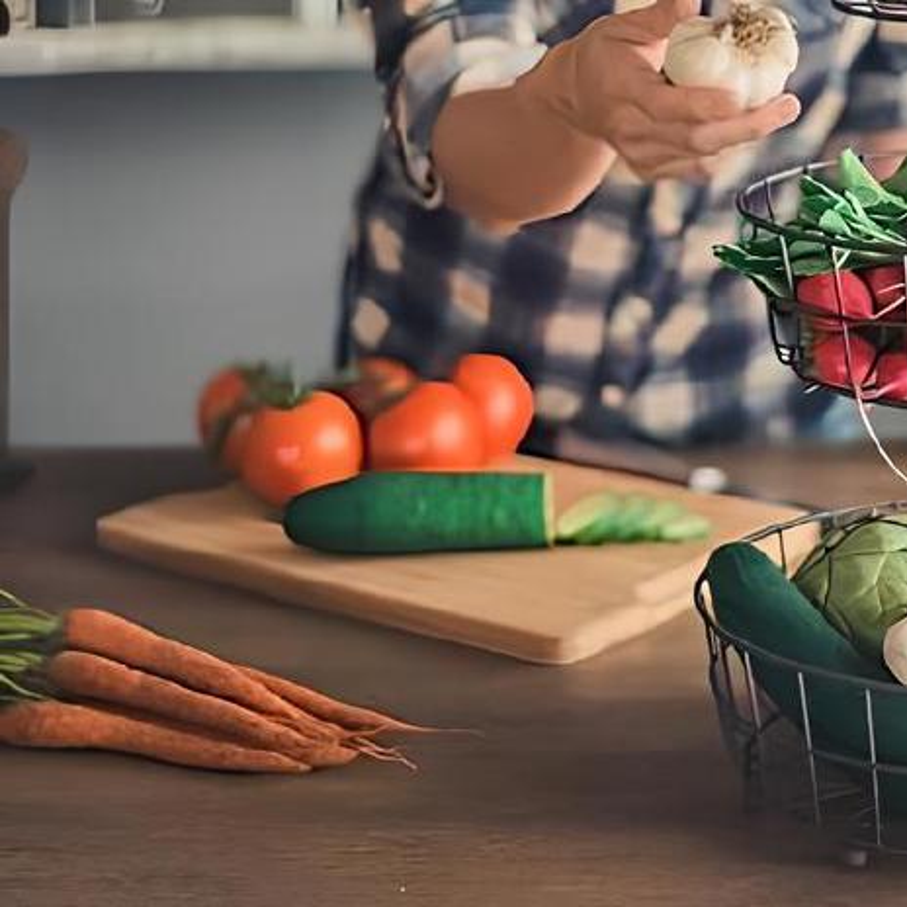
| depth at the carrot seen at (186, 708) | 176 centimetres |
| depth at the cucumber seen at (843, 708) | 160 centimetres |
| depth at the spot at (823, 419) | 258 centimetres |
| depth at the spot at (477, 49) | 233 centimetres |
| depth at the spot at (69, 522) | 213 centimetres |
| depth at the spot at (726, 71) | 175 centimetres |
